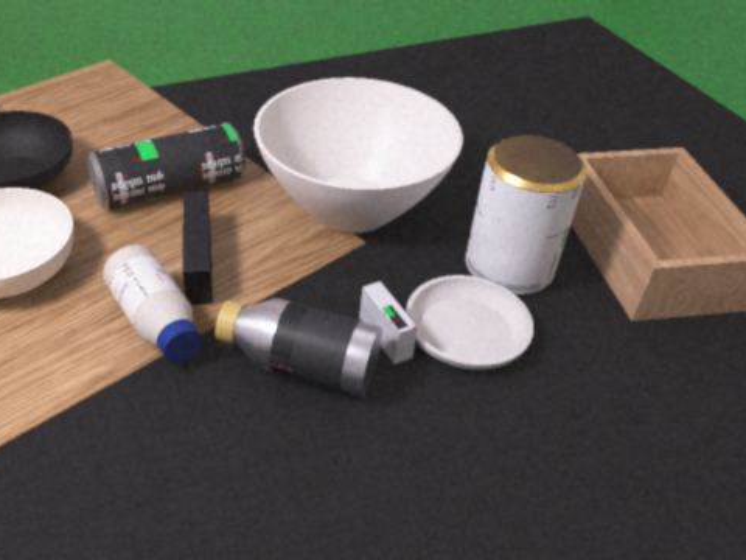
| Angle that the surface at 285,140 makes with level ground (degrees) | 59 |
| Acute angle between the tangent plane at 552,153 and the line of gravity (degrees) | 90 |
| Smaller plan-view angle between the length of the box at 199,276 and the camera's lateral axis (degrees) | 80 |
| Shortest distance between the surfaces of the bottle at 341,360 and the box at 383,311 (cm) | 1 |
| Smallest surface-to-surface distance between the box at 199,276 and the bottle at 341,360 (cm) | 3 |
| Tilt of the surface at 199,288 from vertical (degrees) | 0 |
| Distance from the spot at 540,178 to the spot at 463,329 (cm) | 13 |
